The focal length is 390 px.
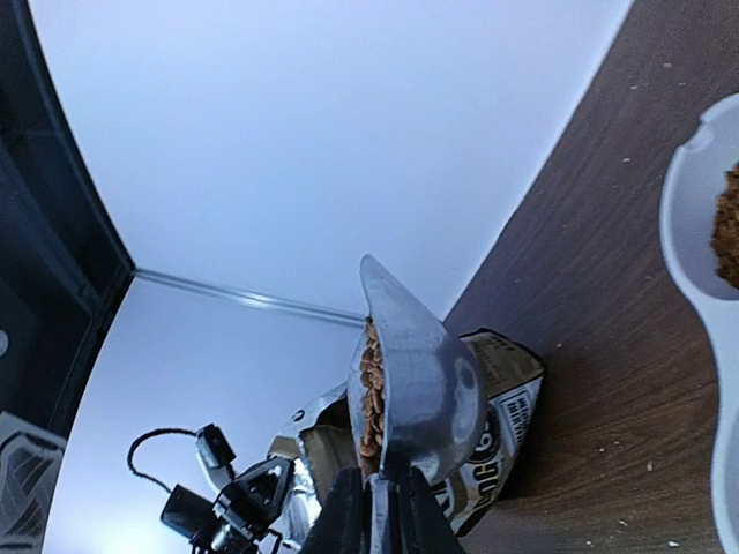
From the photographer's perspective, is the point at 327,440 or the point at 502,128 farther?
the point at 502,128

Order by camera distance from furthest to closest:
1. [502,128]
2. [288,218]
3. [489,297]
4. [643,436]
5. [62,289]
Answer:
[62,289]
[288,218]
[489,297]
[502,128]
[643,436]

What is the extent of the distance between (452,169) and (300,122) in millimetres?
267

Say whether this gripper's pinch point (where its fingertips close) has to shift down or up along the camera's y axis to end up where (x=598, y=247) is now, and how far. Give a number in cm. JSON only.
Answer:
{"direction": "up", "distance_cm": 8.4}

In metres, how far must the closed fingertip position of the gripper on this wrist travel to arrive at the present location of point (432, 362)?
0.04

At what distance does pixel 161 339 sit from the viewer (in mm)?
977

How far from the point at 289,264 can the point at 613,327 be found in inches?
30.42

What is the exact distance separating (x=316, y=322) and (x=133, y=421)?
0.59 meters

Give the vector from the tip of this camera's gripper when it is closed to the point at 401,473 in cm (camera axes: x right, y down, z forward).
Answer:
(0.4, -0.8, -0.8)

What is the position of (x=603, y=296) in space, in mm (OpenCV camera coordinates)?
(236, 22, 359)

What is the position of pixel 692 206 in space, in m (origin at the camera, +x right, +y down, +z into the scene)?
(0.223, -0.048, 0.210)

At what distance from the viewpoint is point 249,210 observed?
2.654 ft

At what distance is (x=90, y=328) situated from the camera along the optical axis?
8.723 ft

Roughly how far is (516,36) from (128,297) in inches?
45.71

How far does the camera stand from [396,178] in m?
0.68

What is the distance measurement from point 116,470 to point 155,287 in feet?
1.79

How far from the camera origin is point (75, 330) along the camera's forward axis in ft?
8.37

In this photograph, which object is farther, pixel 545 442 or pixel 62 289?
pixel 62 289

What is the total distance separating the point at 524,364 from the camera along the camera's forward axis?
0.43 meters

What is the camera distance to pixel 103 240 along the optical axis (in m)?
2.67

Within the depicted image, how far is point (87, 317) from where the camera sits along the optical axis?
8.743 feet

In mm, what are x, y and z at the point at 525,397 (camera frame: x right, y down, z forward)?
(169, 138, 403)

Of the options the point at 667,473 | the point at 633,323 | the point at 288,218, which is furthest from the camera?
the point at 288,218

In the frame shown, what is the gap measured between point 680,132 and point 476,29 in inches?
11.80

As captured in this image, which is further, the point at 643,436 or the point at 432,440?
the point at 643,436

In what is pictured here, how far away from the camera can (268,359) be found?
3.348 feet

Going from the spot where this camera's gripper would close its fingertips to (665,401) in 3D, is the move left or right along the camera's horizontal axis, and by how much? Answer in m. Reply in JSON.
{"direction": "right", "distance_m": 0.225}
